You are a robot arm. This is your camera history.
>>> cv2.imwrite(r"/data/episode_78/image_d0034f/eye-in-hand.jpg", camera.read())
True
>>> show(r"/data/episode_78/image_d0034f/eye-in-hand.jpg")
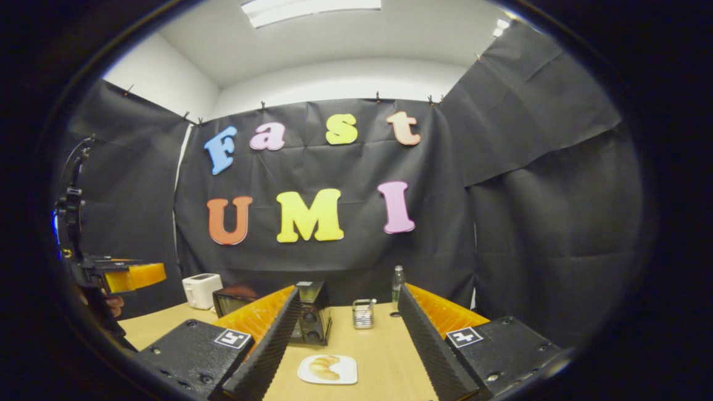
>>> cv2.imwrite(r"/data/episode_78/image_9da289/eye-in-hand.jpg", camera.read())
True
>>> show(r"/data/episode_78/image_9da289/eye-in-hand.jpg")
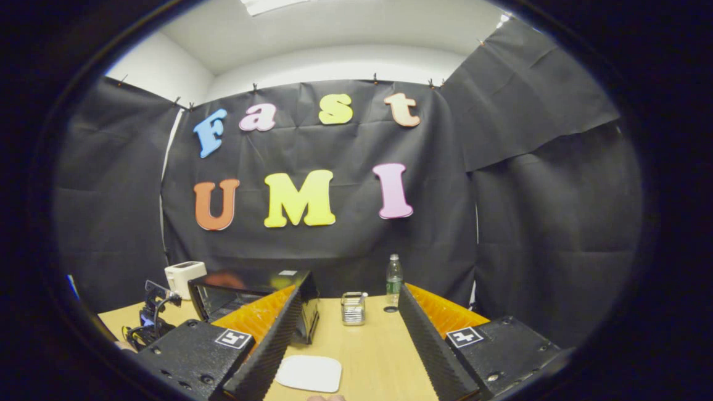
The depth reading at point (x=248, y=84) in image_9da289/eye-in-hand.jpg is 117.8 cm.
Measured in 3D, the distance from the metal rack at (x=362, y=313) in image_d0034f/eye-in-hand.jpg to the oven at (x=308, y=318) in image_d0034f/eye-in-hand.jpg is 24.1 cm.
